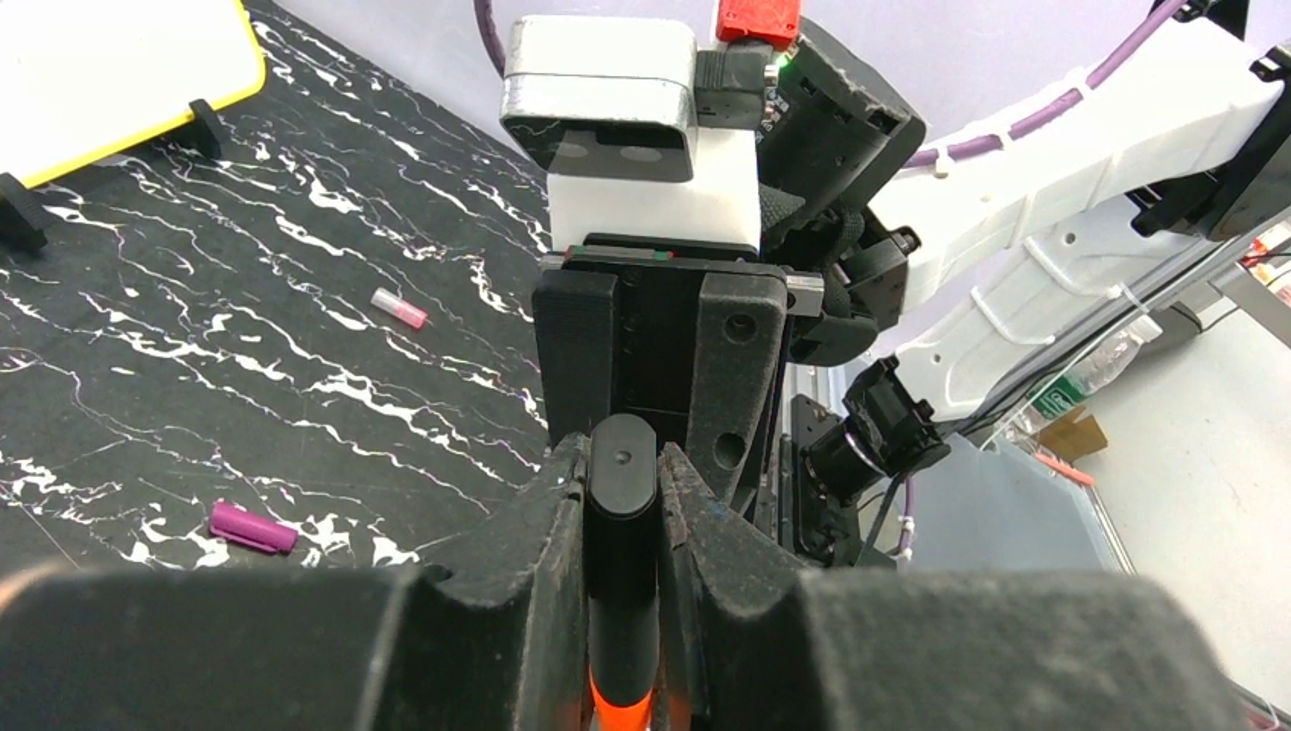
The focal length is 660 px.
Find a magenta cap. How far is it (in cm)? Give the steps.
Pixel: (239, 526)
Edge pixels: (210, 515), (292, 546)
Span in pixels = √((292 − 210)² + (546 − 515)²) = 88 px
Real span ≈ 4.2 cm
Distance from the camera = focal length × real span / span in pixels = 660 × 4.2 / 88 = 31.5 cm
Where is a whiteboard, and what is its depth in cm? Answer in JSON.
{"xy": [110, 64], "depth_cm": 41.1}
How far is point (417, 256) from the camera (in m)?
0.534
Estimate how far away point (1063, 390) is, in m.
0.853
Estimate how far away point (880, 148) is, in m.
0.225
